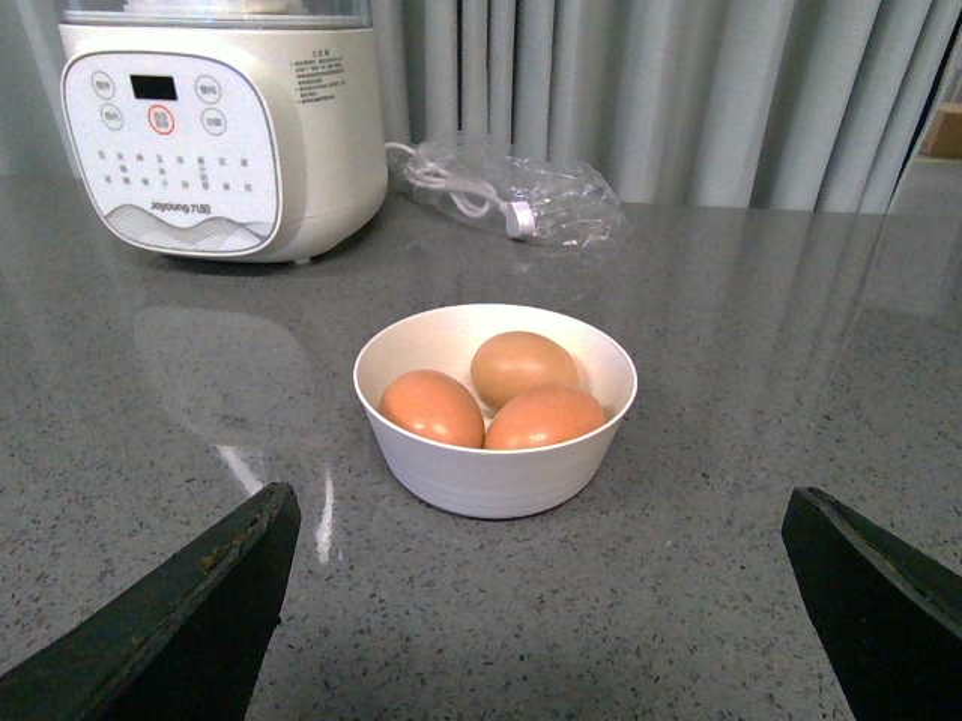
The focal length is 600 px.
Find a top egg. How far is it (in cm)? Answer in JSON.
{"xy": [519, 361], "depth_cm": 27.1}
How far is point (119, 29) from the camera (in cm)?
36.7
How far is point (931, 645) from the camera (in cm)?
7.1
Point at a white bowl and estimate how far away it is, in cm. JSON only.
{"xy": [469, 481], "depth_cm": 21.8}
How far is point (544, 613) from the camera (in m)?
0.20
